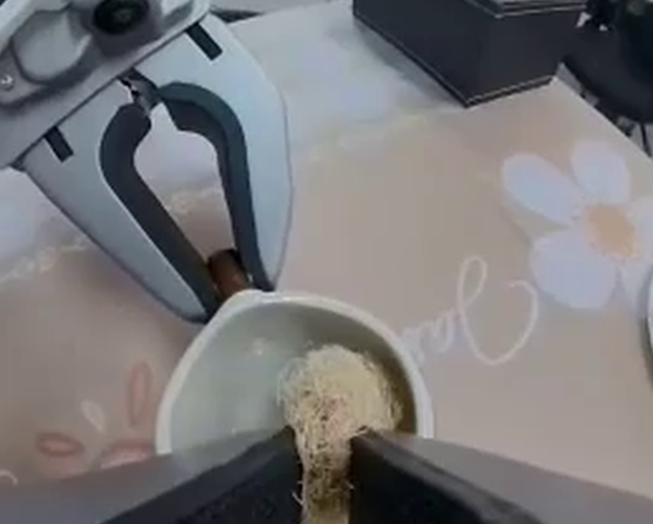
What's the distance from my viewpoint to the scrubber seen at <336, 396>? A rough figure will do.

Approximately 11 cm.

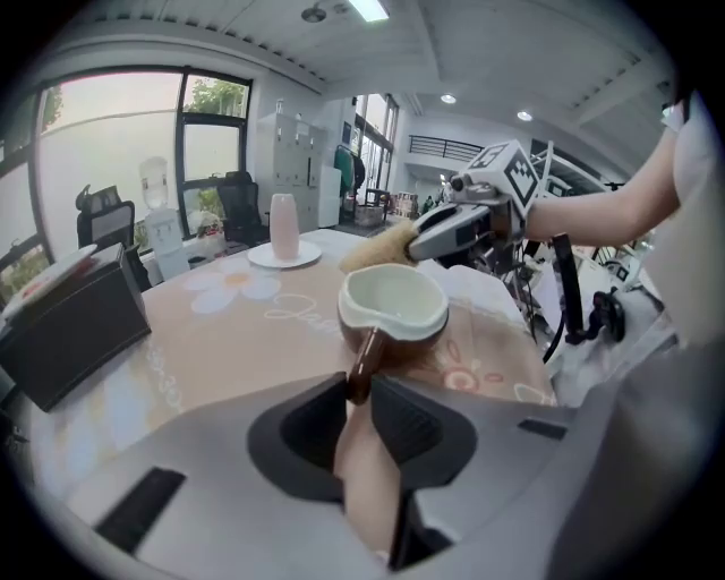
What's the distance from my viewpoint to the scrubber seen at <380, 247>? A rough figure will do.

Approximately 18 cm.

